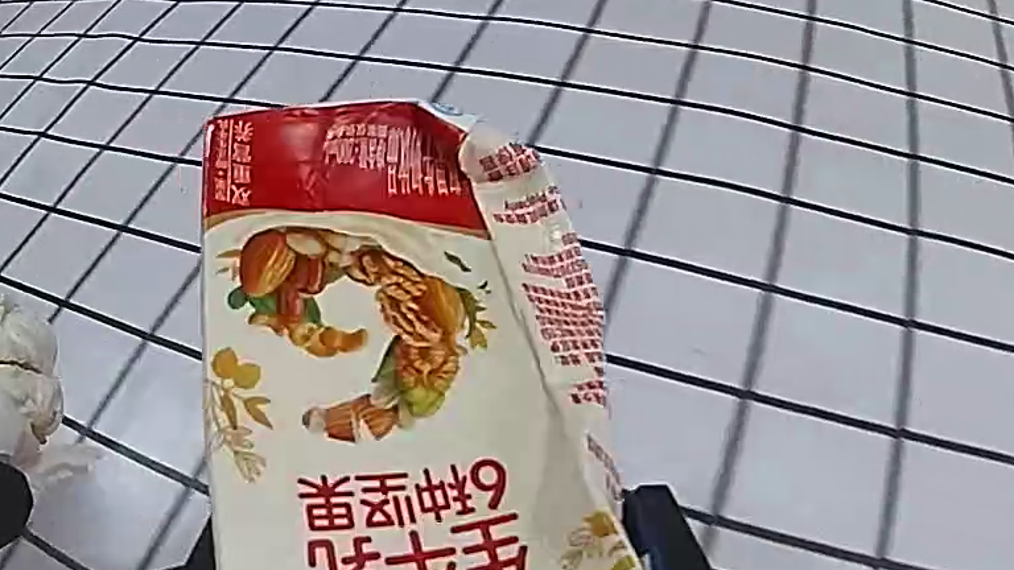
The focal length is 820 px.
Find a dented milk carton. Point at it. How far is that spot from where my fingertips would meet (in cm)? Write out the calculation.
Where the fingertips would meet: pixel (449, 521), depth ≈ 12.9 cm
Dented milk carton: pixel (420, 426), depth ≈ 10.1 cm
Ahead = object depth - fingertip depth = 10.1 - 12.9 = -2.8 cm
Right of the fingertips ≈ -0.4 cm
Down from the fingertips ≈ -2.0 cm
Total distance = √(ahead² + right² + down²) = √((-2.8)² + (-0.4)² + (-2.0)²) = 3.5 cm
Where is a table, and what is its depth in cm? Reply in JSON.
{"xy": [895, 230], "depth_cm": 23.4}
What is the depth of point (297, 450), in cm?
9.8
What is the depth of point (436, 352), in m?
0.106
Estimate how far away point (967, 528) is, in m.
0.172
